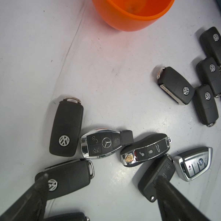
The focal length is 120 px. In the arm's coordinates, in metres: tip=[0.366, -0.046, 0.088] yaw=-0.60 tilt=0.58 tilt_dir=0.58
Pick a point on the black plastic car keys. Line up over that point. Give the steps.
Black plastic car keys: at (66, 132)
Where the gripper would land: (86, 155)
Offset right in the picture ≈ -0.025 m
Offset up in the picture ≈ 0.029 m
Picture right, in the arm's axes = (cos(yaw), sin(yaw)) = (cos(-0.60), sin(-0.60)) = (0.825, -0.565)
Picture up, in the arm's axes = (-sin(yaw), cos(yaw)) = (0.565, 0.825)
Move = offset right × picture right + offset up × picture up = -0.025 × (0.825, -0.565) + 0.029 × (0.565, 0.825) = (-0.004, 0.038) m
Target = tip + move = (0.366, -0.046) + (-0.004, 0.038) = (0.362, -0.008) m
Distance to move = √((-0.004)² + 0.038²) = 0.038 m
Lined up before the move (within 0.02 m)? 0.038 ≥ 0.02, so no
